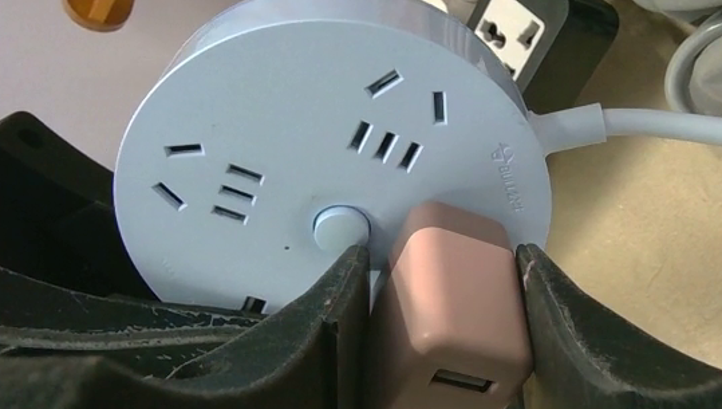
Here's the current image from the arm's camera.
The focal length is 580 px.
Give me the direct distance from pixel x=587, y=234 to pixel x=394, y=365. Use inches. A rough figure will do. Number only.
7

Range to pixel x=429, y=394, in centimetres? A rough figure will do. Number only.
11

